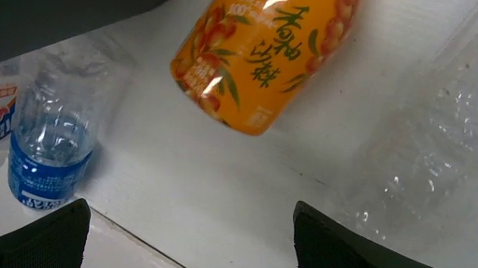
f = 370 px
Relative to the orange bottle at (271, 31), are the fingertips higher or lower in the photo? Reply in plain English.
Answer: The fingertips are lower in the photo.
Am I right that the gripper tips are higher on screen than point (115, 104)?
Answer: No.
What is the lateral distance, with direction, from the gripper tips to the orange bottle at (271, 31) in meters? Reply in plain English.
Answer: 0.033 m right.
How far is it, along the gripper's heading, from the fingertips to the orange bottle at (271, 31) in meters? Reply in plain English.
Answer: Still 0.058 m.
